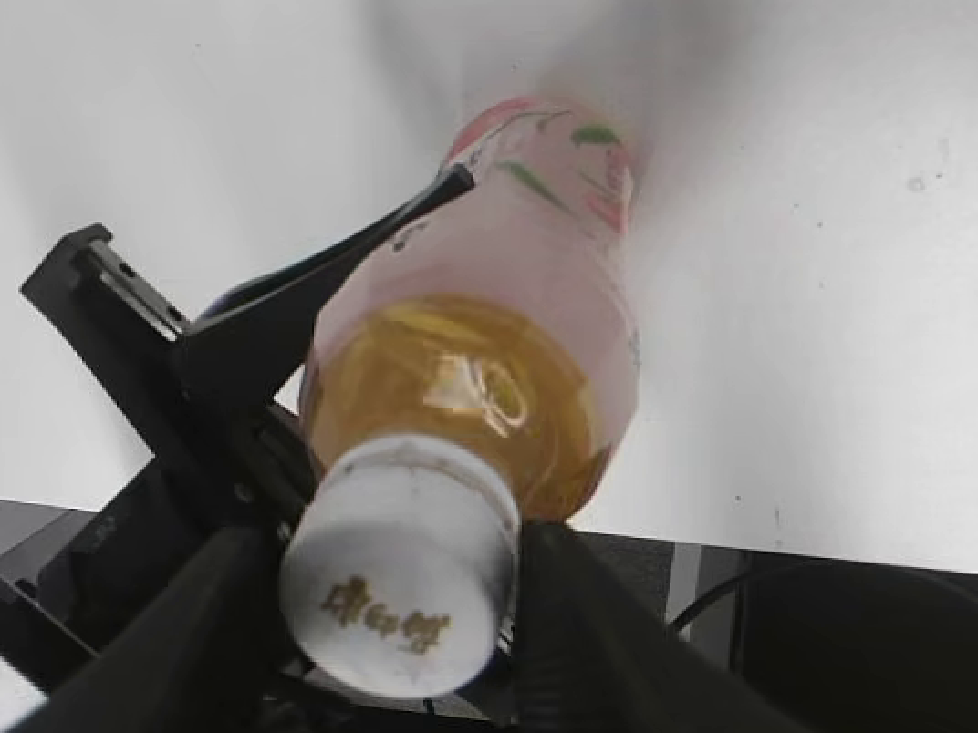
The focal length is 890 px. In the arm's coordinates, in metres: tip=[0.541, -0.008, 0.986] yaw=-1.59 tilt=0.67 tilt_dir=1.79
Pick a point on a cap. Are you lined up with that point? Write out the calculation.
Cap: pixel (400, 580)
Going straight down, the gripper lands at: (389, 592)
Error right in the image ≈ 0.006 m
Error up in the image ≈ 0.010 m
Image right, in the arm's axes = (cos(yaw), sin(yaw)) = (cos(-1.59), sin(-1.59)) = (-0.019, -1.000)
Image up, in the arm's axes = (-sin(yaw), cos(yaw)) = (1.000, -0.019)
Move = error right × image right + error up × image up = 0.006 × (-0.019, -1.000) + 0.010 × (1.000, -0.019) = (0.010, -0.006) m
Goal = tip + move = (0.541, -0.008) + (0.010, -0.006) = (0.551, -0.014) m
Distance to move = √(0.010² + (-0.006)²) = 0.012 m
Lined up (within 0.02 m)? 0.012 < 0.02, so yes
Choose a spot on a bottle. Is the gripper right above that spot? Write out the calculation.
Bottle: pixel (511, 345)
Going straight down, the gripper lands at: (389, 592)
Error right in the image ≈ -0.003 m
Error up in the image ≈ 0.021 m
Image right, in the arm's axes = (cos(yaw), sin(yaw)) = (cos(-1.59), sin(-1.59)) = (-0.019, -1.000)
Image up, in the arm's axes = (-sin(yaw), cos(yaw)) = (1.000, -0.019)
Move = error right × image right + error up × image up = -0.003 × (-0.019, -1.000) + 0.021 × (1.000, -0.019) = (0.021, 0.003) m
Goal = tip + move = (0.541, -0.008) + (0.021, 0.003) = (0.562, -0.005) m
Distance to move = √(0.021² + 0.003²) = 0.021 m
Lined up (within 0.02 m)? 0.021 ≥ 0.02, so no
